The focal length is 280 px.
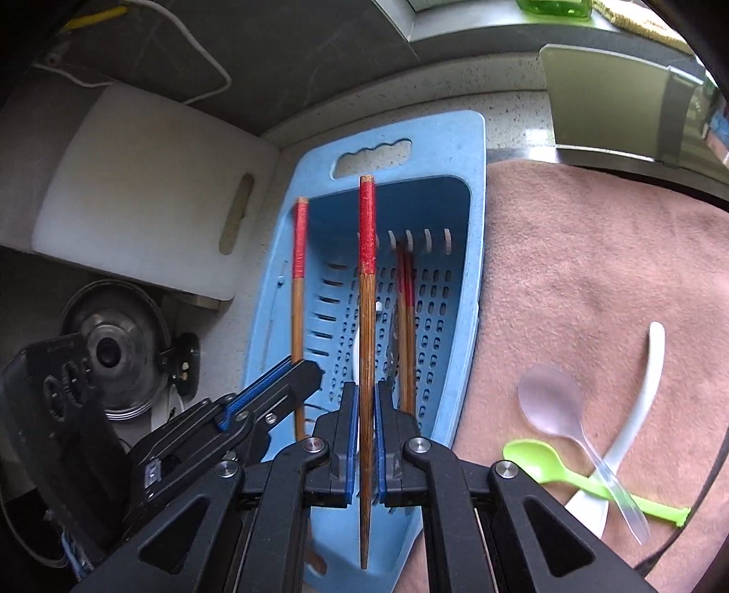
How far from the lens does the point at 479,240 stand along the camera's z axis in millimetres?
132

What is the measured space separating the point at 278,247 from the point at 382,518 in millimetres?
254

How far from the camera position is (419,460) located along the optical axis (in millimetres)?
72

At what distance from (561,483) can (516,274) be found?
143 millimetres

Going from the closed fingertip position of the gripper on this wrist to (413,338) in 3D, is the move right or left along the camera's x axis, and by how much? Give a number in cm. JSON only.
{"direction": "right", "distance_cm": 3.6}

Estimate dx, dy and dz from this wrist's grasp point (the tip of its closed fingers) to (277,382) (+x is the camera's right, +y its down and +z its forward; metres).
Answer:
(-0.046, -0.004, 0.004)

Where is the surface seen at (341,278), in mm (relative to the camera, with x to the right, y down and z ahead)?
(-25, -38, 279)

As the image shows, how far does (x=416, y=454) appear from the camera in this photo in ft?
0.24

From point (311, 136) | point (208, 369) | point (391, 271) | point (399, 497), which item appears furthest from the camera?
point (208, 369)

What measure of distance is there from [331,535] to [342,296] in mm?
215

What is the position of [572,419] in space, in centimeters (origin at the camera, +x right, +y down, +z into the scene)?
(12.6, 6.3, 13.0)

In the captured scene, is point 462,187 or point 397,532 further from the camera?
point 397,532

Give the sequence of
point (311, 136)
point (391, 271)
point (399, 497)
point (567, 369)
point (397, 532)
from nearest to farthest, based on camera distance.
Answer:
point (399, 497), point (567, 369), point (397, 532), point (391, 271), point (311, 136)

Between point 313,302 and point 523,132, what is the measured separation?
0.27 meters

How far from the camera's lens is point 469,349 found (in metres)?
0.13

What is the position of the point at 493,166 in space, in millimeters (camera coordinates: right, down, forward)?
(103, -122, 189)

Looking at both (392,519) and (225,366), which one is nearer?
(392,519)

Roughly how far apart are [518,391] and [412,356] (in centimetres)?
8.7

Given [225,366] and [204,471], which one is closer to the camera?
[204,471]

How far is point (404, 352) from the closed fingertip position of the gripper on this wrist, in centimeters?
9.6

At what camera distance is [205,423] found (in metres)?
0.13

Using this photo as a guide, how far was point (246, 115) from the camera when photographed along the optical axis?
329mm

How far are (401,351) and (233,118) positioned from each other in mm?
436

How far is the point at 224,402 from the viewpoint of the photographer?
0.14 metres

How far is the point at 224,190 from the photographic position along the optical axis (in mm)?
363

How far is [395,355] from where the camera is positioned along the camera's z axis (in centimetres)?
23.0

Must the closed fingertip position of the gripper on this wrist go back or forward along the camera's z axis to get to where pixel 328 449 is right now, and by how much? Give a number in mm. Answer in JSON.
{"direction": "back", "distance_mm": 53}
